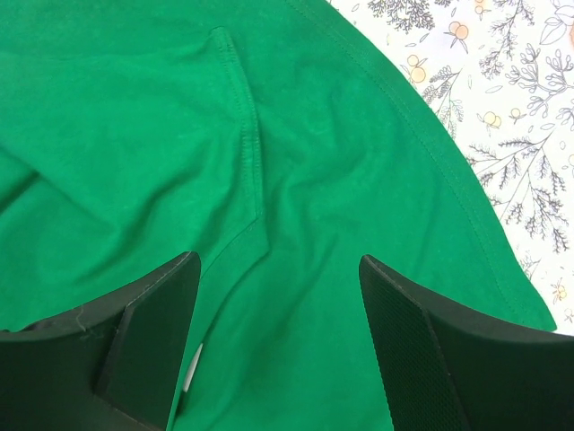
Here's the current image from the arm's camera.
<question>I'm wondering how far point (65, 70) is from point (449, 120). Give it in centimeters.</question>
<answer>25.3 cm.</answer>
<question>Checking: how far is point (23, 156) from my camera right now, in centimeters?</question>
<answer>19.1 cm.</answer>
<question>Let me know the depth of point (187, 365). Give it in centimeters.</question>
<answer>21.3 cm.</answer>
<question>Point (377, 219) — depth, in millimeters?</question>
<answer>233 mm.</answer>
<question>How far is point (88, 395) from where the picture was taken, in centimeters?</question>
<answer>6.6 cm.</answer>
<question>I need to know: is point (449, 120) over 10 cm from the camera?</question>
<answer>Yep.</answer>
